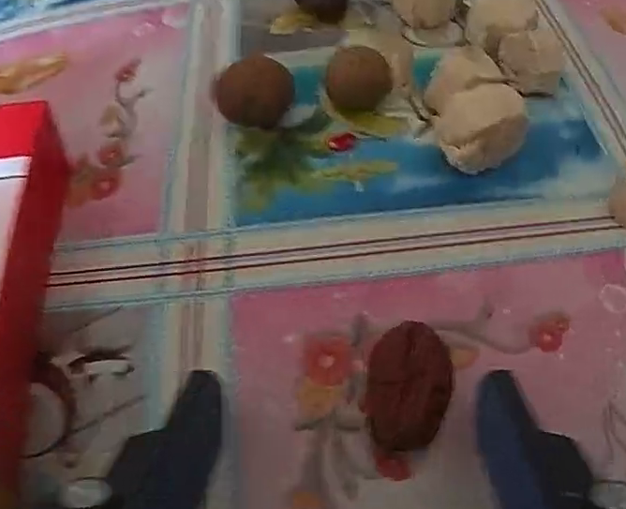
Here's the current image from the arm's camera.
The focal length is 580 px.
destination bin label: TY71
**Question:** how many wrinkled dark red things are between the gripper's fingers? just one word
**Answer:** one

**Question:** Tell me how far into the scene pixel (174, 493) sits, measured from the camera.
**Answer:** 88 millimetres.

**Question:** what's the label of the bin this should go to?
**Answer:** it should go to the bin labelled TY71.

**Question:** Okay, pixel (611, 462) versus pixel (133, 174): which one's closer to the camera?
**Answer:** Pixel (611, 462).

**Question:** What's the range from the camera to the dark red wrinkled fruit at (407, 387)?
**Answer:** 121 millimetres.

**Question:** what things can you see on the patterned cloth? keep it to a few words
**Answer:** a wrinkled reddish-brown thing, round brown balls, pale lumpy pieces, a red box-like object

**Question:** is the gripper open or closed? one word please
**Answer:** open

